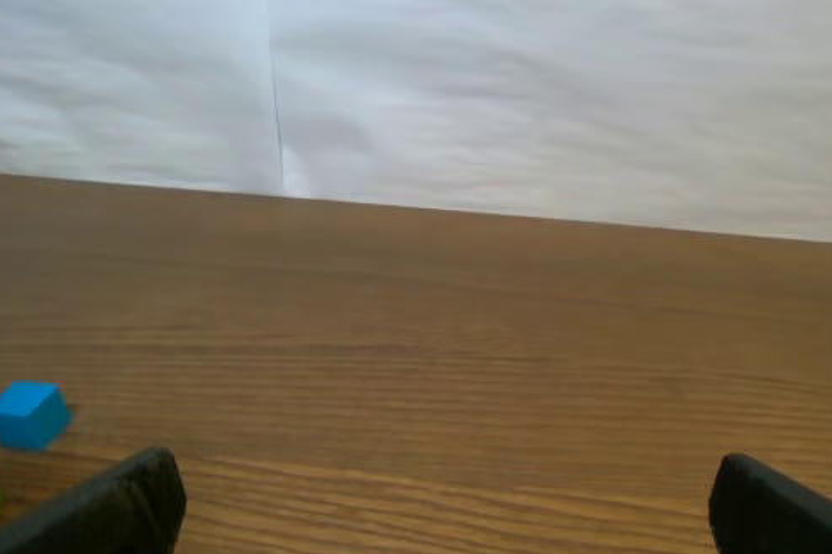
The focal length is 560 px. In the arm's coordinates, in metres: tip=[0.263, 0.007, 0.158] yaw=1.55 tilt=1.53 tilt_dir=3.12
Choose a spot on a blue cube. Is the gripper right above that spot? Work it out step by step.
Blue cube: at (27, 415)
Going straight down, the gripper lands: below the picture
Gap right in the picture ~ -0.226 m
Gap up in the picture ~ 0.158 m
Picture right, in the arm's axes = (cos(yaw), sin(yaw)) = (cos(1.55), sin(1.55)) = (0.021, 1.000)
Picture up, in the arm's axes = (-sin(yaw), cos(yaw)) = (-1.000, 0.021)
Move = gap right * picture right + gap up * picture up = -0.226 * (0.021, 1.000) + 0.158 * (-1.000, 0.021) = (-0.163, -0.223) m
New position = tip + move = (0.263, 0.007) + (-0.163, -0.223) = (0.100, -0.216) m
Distance to move = sqrt((-0.163)**2 + (-0.223)**2) = 0.276 m
Lined up (within 0.02 m)? 0.276 >= 0.02, so no
